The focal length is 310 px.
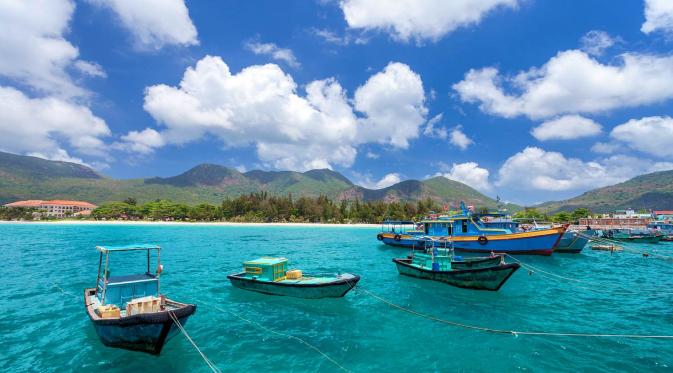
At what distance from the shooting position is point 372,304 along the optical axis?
62.2ft

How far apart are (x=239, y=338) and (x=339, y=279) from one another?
7050 millimetres

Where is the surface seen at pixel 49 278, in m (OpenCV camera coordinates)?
(-23.27, 7.46, 25.00)

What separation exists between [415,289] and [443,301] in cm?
315

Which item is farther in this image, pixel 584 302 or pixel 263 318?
pixel 584 302

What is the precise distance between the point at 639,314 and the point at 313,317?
1854 cm

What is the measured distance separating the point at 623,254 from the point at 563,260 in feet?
51.9

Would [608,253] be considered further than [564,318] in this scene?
Yes

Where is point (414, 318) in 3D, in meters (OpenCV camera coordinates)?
(4.17, 7.06, 16.48)

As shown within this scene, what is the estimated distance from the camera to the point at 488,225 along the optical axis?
44.4 m

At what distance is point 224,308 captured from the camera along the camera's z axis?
1780 cm

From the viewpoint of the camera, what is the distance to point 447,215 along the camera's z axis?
5147cm

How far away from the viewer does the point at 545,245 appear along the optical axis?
3972cm

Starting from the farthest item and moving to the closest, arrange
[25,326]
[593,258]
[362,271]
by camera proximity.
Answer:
[593,258] > [362,271] > [25,326]

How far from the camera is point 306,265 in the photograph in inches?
1328

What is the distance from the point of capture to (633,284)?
25109 millimetres

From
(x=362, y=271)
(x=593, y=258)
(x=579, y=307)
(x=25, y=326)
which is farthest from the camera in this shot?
(x=593, y=258)

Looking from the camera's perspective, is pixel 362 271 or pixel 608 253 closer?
pixel 362 271

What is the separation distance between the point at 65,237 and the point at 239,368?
2964 inches

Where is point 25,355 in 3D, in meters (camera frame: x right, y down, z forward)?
(-12.02, 6.53, 11.91)

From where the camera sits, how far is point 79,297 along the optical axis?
65.4ft

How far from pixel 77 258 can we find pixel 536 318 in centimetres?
4527

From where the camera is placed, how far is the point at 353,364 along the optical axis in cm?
1146
